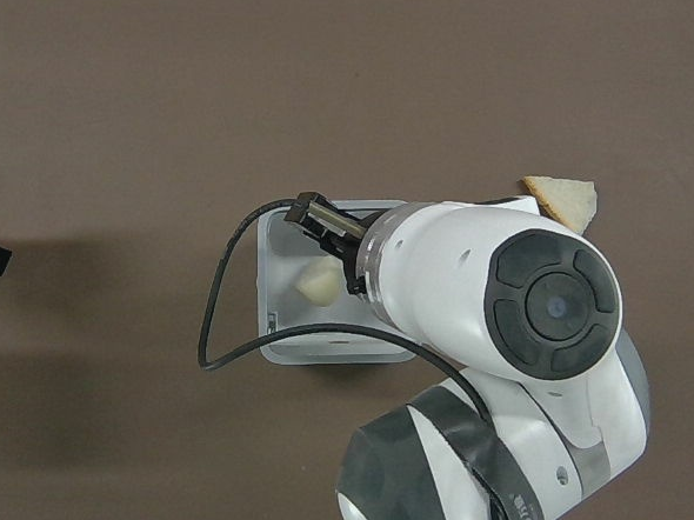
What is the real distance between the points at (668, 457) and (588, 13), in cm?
48.2
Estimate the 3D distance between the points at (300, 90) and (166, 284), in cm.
25.5
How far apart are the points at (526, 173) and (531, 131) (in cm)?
4.8
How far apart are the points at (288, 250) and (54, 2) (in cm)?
37.7
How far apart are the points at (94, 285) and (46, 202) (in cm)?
10.4
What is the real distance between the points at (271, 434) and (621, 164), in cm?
47.2
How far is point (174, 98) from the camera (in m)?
0.879
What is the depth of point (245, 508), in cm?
82.9
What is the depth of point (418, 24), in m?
0.884
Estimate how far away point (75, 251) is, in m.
0.856
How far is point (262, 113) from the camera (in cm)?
87.6
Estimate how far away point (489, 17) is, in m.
0.885
